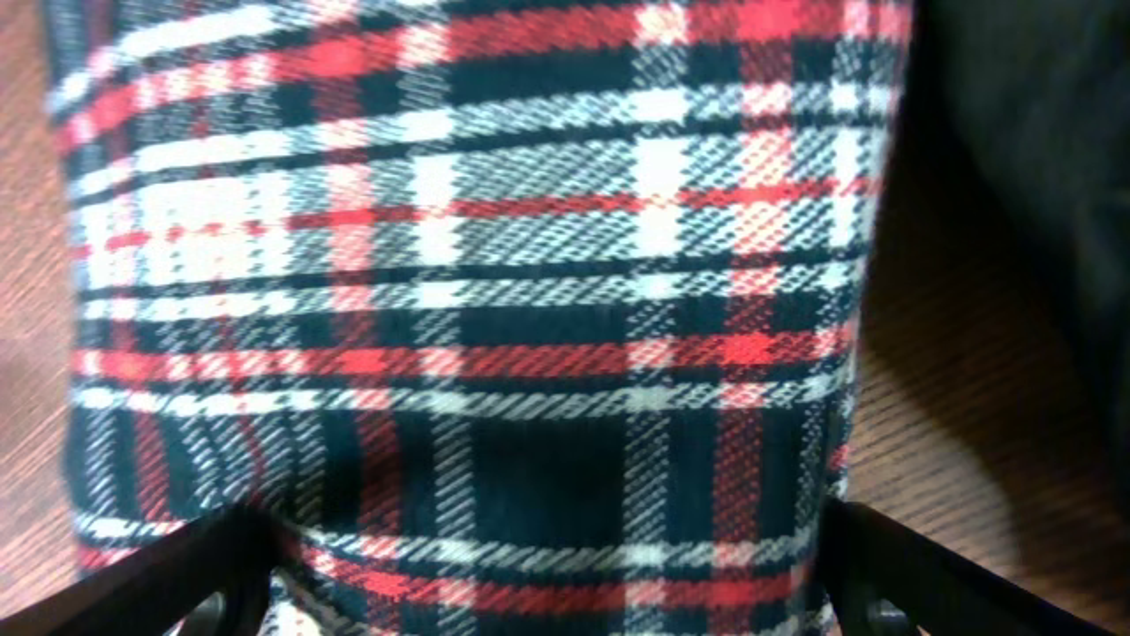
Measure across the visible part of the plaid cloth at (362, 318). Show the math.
True size ~ 13.7 cm
Endpoints: (78, 318), (853, 318)
Size in pixels = 853 - 78 = 775 px
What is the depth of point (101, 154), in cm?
10.6
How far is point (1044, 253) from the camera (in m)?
0.094
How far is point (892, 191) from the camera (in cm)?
10.3
